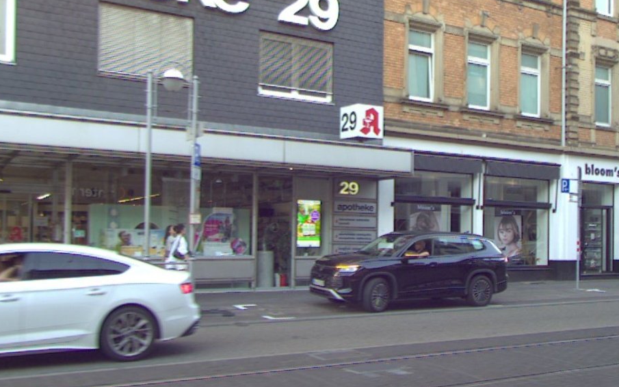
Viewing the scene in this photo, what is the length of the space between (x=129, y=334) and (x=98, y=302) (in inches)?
21.6

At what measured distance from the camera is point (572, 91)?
75.0 feet

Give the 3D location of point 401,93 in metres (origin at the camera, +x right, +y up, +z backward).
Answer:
(2.68, 2.80, -19.63)

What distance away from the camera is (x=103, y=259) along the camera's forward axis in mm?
8269

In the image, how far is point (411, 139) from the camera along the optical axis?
1979 cm

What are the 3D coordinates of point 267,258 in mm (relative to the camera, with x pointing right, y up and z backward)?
(-1091, -1682, -17944)

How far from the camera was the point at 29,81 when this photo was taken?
14.8m

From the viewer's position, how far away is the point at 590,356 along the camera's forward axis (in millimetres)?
7674

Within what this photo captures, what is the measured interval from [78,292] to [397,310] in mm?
7187

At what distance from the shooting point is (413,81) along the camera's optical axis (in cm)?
2044

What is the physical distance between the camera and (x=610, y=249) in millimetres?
24068

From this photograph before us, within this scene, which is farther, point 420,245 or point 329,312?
point 420,245

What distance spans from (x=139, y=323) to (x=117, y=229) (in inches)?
322

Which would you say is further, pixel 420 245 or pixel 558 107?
pixel 558 107

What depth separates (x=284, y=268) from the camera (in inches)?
709

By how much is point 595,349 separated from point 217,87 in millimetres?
11363

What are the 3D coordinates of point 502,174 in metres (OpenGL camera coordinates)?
(6.50, 0.60, -22.46)

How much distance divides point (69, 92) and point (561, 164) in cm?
1574

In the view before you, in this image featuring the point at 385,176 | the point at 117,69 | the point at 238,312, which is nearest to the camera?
the point at 238,312

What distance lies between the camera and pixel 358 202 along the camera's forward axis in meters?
18.8

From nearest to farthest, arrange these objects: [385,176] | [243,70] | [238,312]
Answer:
1. [238,312]
2. [243,70]
3. [385,176]

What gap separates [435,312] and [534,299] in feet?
13.7
